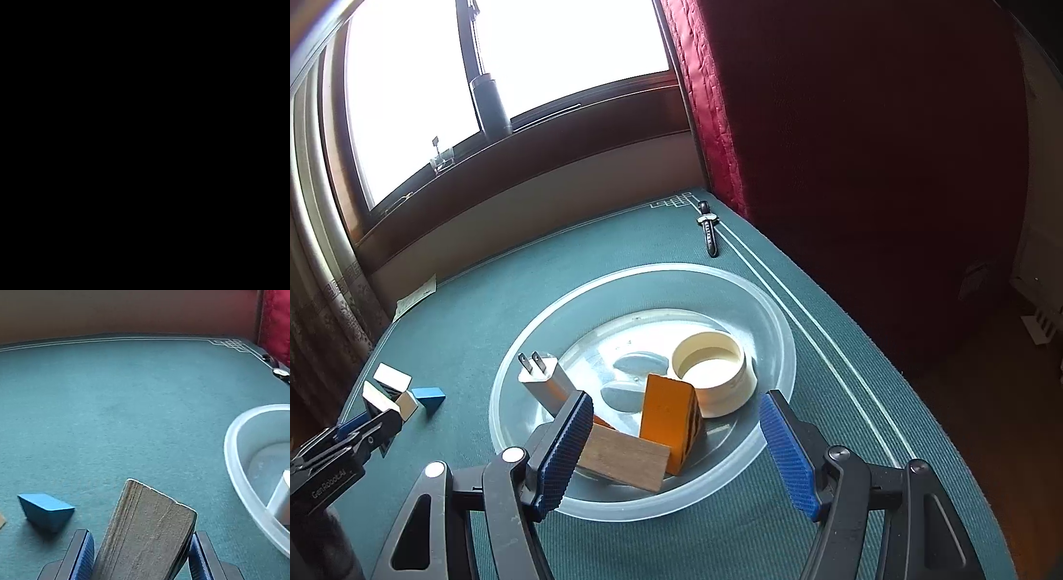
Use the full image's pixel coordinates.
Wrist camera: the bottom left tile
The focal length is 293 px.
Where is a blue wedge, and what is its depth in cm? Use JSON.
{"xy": [45, 511], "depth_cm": 18.5}
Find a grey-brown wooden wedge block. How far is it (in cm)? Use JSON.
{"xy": [141, 558], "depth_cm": 10.4}
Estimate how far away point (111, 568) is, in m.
0.109
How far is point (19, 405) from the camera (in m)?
0.322
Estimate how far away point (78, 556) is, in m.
0.098
